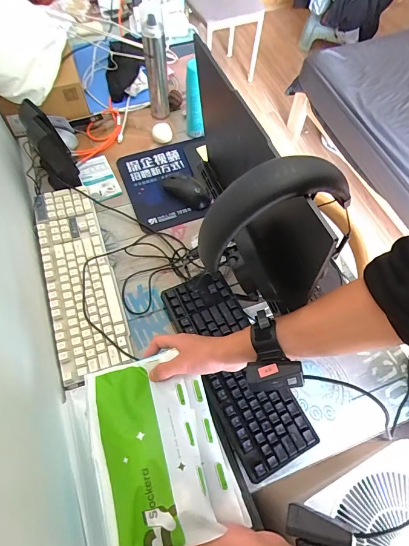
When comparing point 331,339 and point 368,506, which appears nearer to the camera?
point 331,339

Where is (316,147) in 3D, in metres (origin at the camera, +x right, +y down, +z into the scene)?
(0.655, -0.737, 2.002)

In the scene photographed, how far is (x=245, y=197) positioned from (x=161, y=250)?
1.453 feet

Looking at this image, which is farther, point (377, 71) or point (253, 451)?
point (377, 71)

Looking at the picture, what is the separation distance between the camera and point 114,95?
99.3cm

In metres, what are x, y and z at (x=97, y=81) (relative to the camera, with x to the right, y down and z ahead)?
(-0.342, -0.613, 1.092)

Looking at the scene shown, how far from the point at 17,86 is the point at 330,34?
211.5 cm

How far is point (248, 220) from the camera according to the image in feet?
1.060

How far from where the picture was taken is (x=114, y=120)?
0.952 metres

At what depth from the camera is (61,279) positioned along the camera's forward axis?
0.687 metres

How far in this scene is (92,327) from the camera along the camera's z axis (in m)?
0.640

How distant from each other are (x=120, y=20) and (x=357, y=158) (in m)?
1.108

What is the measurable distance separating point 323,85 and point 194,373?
153.9 cm

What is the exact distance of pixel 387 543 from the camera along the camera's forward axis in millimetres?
527

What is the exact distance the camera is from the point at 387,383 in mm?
634

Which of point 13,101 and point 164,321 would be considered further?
point 13,101

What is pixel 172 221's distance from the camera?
79.4cm

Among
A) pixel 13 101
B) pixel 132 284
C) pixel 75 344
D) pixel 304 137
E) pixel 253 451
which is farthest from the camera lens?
pixel 304 137

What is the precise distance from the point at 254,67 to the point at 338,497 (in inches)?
85.16

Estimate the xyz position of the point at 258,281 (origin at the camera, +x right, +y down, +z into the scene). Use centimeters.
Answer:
(7.1, 1.1, 44.9)

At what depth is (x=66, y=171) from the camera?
777 millimetres

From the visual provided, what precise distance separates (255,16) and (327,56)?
0.582 m

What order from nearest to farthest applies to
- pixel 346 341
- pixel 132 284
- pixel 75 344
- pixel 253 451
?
pixel 346 341 → pixel 253 451 → pixel 75 344 → pixel 132 284
